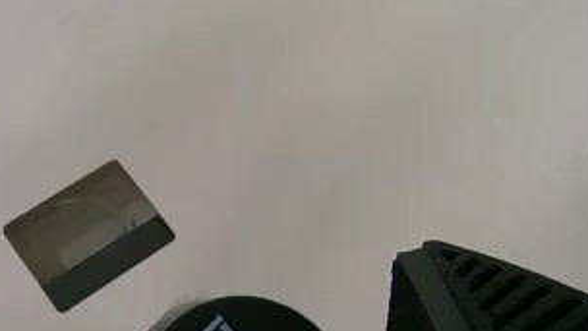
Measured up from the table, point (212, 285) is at 0 millimetres.
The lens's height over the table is 305 millimetres.
